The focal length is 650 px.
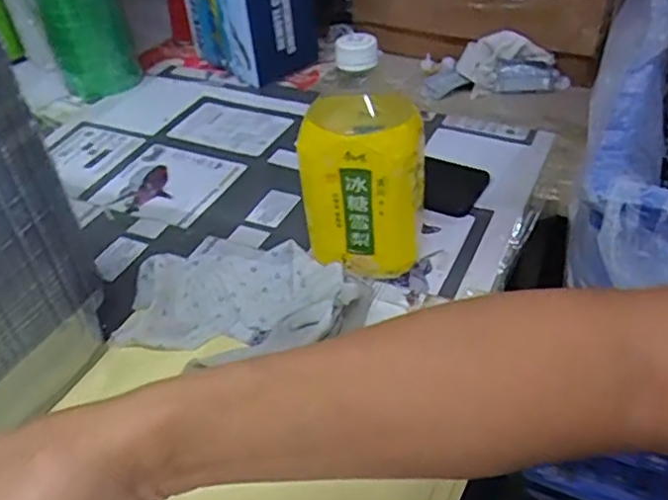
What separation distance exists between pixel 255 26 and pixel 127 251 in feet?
1.180

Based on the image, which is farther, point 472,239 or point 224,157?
point 224,157

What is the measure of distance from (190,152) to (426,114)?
0.954 feet

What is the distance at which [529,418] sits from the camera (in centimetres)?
29.6

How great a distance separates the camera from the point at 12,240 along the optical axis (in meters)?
0.412

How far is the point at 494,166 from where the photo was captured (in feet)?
2.220

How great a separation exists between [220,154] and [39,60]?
395 millimetres

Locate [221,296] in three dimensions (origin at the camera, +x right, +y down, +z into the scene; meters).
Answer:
(-0.095, 0.040, 0.549)

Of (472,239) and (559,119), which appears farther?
(559,119)

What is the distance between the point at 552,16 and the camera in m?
0.796

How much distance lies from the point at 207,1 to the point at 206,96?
12.5cm

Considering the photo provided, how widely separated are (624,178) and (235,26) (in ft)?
1.776

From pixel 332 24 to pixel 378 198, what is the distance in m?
0.558

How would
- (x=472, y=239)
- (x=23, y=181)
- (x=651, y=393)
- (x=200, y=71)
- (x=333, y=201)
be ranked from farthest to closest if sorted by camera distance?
(x=200, y=71), (x=472, y=239), (x=333, y=201), (x=23, y=181), (x=651, y=393)

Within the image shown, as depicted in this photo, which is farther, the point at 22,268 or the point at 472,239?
the point at 472,239

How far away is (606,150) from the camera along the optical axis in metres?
0.524

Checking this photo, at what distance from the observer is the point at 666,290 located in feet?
1.024

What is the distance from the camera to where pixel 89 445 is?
0.251m

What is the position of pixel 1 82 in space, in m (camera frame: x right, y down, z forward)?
(-0.191, -0.096, 0.375)

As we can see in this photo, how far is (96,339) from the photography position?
1.678 ft

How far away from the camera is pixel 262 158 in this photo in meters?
0.730

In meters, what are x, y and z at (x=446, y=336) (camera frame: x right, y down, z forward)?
(0.053, 0.041, 0.307)

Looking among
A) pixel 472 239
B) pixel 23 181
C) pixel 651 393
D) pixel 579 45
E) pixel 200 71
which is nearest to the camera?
pixel 651 393
